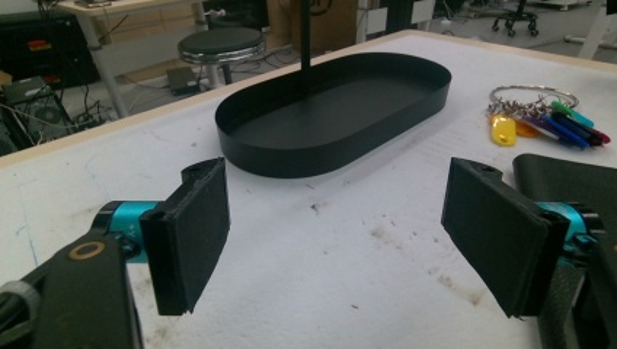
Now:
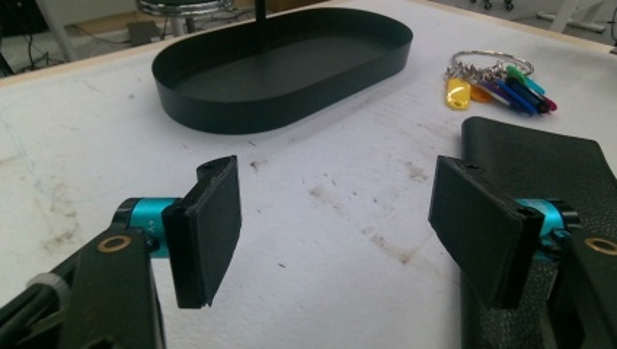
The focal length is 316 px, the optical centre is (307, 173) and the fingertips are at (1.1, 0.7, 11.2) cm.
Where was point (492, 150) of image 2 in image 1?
[547, 187]
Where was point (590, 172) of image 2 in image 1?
out of view
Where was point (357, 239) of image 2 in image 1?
[424, 279]
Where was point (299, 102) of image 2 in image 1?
[350, 144]
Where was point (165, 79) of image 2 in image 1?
[225, 127]
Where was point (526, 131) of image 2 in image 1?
[579, 166]
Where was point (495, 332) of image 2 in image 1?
out of view
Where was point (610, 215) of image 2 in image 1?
out of view
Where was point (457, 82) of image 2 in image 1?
[500, 118]
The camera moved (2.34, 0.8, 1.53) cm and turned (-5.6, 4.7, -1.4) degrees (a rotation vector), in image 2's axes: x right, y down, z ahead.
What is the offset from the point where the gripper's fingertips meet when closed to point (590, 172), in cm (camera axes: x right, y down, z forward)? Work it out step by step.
In image 1: out of view, so can't triangulate
Depth ~ 20.7 cm
Right of the camera ~ 18.7 cm
Down from the camera ~ 0.0 cm
From the fingertips = (right, down, depth) - fingertips = (18.7, 0.0, 20.7) - (1.1, 0.7, 11.2) = (17.6, -0.7, 9.5) cm
If I closed now, would that point be between the fingertips? no
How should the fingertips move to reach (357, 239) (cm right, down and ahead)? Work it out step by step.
In image 1: (424, 279)
Lens distortion: small
Without the rotation = (424, 279) rotated by (5.6, -4.7, 1.4) degrees = (391, 246)
Disparity in x = 391 - 357 = 34 px
Pixels from centre = 391 - 307 = 84 px
Depth = (focal length * move right - pixels from centre * move ahead) / disparity = (316 * 2.34 - 84 * 1.53) / 34 = (739.44 - 128.52) / 34 = 610.92 / 34 = 18.0 cm
Right of the camera = (x - centre x) * depth / focal length = (357 - 307) * 18.0 / 316 = 2.8 cm
Down from the camera = (y - centre y) * depth / focal length = (239 - 173) * 18.0 / 316 = 3.8 cm
From the fingertips = (right, down, depth) - fingertips = (2.8, 3.8, 18.0) - (1.1, 0.7, 11.2) = (1.7, 3.1, 6.8) cm
If I closed now, would that point be between the fingertips? no
